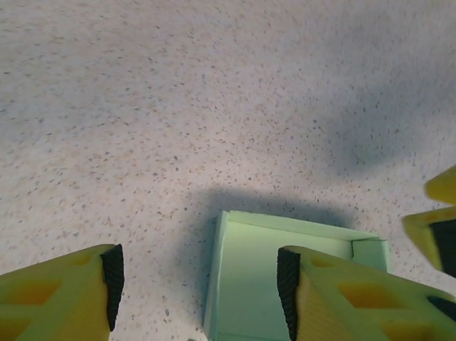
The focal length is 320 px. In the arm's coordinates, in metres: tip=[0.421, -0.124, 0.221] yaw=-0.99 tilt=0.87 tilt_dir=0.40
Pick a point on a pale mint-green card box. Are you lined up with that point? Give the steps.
Pale mint-green card box: pixel (245, 312)
Where the gripper would land, going straight down: (153, 266)
Gap right in the image ≈ 0.085 m
Gap up in the image ≈ -0.039 m
Image right, in the arm's axes = (cos(yaw), sin(yaw)) = (cos(-0.99), sin(-0.99)) = (0.549, -0.836)
Image up, in the arm's axes = (-sin(yaw), cos(yaw)) = (0.836, 0.549)
Move = gap right · image right + gap up · image up = 0.085 · (0.549, -0.836) + (-0.039) · (0.836, 0.549) = (0.014, -0.092) m
Goal = tip + move = (0.421, -0.124) + (0.014, -0.092) = (0.435, -0.216) m
Length of the move = √(0.014² + (-0.092)²) = 0.093 m
Lined up (within 0.02 m)? 0.093 ≥ 0.02, so no
